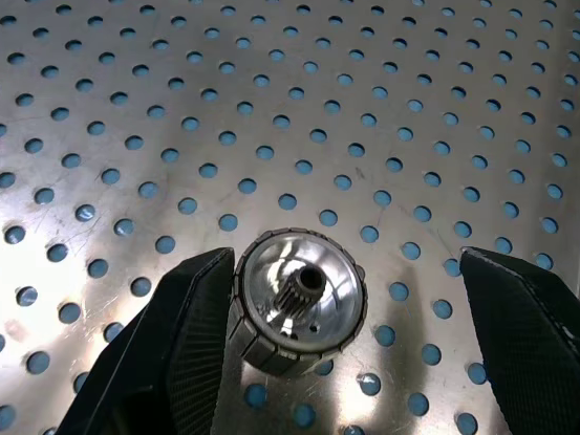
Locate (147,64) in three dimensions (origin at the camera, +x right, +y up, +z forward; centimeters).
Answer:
(-6.1, 6.5, 17.6)

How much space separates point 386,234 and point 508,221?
51 mm

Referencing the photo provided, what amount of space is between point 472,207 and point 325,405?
3.68 inches

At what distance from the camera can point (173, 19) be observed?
7.47 inches

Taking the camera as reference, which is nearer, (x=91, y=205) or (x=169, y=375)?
(x=169, y=375)

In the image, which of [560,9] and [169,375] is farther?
[560,9]

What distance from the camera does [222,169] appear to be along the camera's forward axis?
0.518 feet

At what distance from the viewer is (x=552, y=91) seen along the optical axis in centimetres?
19.3

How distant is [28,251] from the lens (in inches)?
5.40

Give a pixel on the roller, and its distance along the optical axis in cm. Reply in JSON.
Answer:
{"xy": [299, 302], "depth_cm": 10.3}

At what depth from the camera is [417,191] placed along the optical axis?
0.530ft

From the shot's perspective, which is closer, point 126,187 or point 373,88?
point 126,187

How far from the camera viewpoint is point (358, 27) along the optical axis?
0.649 feet

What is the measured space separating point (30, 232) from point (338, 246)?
10.5 cm

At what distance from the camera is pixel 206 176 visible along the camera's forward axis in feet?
0.514

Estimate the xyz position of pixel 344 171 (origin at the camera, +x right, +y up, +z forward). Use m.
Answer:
(0.021, 0.018, 0.162)

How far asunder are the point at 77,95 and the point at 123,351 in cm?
13.5

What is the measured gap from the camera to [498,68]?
196mm
